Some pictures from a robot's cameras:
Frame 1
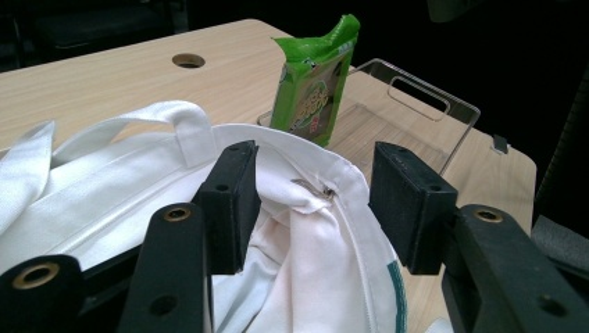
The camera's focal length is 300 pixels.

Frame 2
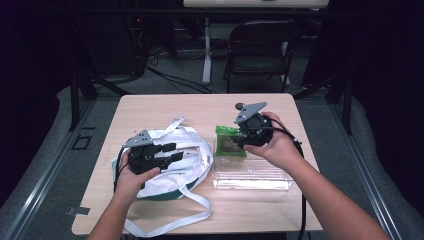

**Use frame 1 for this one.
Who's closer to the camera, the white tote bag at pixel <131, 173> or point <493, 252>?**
Point <493, 252>

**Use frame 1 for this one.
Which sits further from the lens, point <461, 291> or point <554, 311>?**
Point <461, 291>

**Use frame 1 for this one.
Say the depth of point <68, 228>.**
169 mm

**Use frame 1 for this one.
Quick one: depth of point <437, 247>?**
84 mm

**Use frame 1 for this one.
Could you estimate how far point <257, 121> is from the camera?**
393 mm

